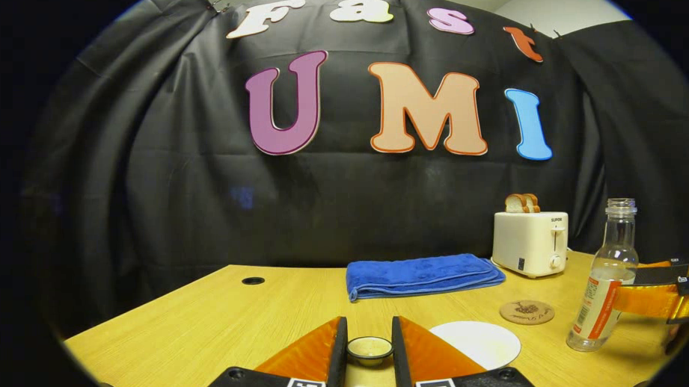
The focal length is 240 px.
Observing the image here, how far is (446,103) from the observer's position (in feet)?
1.91

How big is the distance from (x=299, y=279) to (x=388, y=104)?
0.54 m

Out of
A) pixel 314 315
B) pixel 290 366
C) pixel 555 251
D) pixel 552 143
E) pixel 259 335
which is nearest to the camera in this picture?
pixel 290 366

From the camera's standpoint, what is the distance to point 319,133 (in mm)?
602

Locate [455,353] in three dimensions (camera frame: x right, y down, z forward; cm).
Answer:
(5.1, 8.5, 7.9)

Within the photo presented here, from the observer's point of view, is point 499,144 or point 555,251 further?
point 499,144

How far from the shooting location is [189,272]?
54.0cm

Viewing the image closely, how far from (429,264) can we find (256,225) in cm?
45.8

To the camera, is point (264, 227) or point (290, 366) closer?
point (290, 366)

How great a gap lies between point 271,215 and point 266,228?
0.04 metres

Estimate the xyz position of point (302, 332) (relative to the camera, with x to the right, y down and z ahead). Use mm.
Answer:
(-60, 202, 258)

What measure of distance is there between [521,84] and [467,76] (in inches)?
9.42

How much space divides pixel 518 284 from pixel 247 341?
0.49m

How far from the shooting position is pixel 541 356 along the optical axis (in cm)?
12.2

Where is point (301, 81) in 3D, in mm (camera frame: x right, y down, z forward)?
(-110, -314, 527)

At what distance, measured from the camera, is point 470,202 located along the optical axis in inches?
23.06

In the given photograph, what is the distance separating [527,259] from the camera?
0.38 meters

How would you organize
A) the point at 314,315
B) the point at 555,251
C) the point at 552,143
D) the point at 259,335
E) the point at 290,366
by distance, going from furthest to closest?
the point at 552,143
the point at 555,251
the point at 314,315
the point at 259,335
the point at 290,366

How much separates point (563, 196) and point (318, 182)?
30.90 inches

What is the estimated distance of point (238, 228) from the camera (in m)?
0.61

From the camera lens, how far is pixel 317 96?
20.33 inches

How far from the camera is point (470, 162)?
587mm

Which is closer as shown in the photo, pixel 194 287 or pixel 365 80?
pixel 194 287
